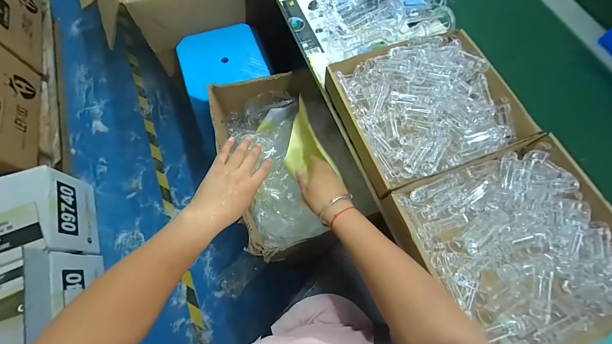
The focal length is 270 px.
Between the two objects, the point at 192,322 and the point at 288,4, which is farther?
the point at 192,322

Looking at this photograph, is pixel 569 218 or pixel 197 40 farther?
pixel 197 40

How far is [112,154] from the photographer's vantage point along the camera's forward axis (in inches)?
51.97

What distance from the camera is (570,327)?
377 millimetres

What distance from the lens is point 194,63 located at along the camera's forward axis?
0.90m

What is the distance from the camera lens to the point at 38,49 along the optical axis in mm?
1339

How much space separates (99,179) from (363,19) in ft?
4.41

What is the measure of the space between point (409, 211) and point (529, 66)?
96.2cm

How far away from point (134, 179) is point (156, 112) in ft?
1.25

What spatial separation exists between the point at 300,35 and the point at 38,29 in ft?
5.40

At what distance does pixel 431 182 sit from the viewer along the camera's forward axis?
43.7cm

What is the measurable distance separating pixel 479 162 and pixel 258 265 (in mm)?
904

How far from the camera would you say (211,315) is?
1.07 meters

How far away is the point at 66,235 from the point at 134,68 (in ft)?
3.15

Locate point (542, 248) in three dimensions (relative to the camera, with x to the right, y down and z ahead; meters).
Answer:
(0.370, 0.119, 0.419)

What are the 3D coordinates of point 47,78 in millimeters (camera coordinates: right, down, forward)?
(-1283, -467, 1328)

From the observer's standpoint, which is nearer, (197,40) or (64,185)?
(197,40)

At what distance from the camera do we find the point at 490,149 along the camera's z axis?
0.46 metres

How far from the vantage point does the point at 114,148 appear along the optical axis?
4.354 feet

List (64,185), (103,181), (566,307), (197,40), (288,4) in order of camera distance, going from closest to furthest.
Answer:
(566,307), (288,4), (197,40), (64,185), (103,181)

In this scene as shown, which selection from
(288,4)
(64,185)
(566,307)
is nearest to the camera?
(566,307)

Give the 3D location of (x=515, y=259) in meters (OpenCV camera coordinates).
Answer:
(0.329, 0.137, 0.420)

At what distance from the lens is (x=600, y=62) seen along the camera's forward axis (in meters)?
0.73
